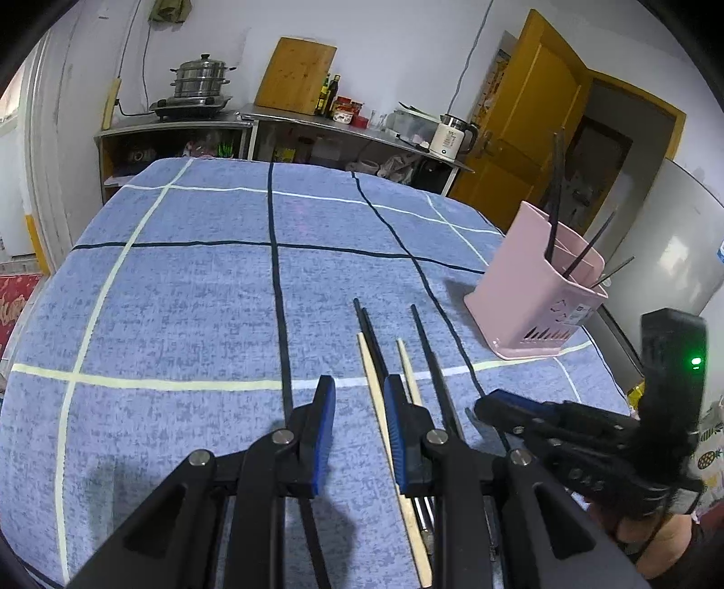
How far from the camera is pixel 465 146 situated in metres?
1.181

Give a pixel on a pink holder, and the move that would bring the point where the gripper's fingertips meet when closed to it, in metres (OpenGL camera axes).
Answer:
[534, 290], offset (0.166, 0.054, -0.094)

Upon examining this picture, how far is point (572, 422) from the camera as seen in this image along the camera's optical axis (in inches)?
5.63

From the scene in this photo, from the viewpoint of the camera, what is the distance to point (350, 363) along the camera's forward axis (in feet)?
0.676

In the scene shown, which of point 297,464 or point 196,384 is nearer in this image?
point 297,464

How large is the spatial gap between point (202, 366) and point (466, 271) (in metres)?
0.345

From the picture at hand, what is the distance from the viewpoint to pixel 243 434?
0.471 feet

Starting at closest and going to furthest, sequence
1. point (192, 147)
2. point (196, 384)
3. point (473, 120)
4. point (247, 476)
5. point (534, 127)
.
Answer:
1. point (247, 476)
2. point (196, 384)
3. point (192, 147)
4. point (534, 127)
5. point (473, 120)

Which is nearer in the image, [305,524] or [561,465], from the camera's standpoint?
[561,465]

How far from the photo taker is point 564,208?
286.6cm

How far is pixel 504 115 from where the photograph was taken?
44.16 inches

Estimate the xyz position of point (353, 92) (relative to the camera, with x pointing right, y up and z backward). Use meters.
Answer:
(-0.026, 1.224, -1.209)

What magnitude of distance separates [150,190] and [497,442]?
51.1 cm

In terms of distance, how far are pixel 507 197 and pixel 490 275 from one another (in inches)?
67.35

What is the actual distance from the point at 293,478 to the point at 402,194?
55.0 cm

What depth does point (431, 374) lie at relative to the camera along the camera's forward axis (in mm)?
220

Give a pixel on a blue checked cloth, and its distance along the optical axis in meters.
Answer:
(181,295), 0.195 meters

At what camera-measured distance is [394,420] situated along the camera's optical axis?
9.1 centimetres

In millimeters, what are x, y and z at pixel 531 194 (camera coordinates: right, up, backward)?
(1257, 845, -1602)
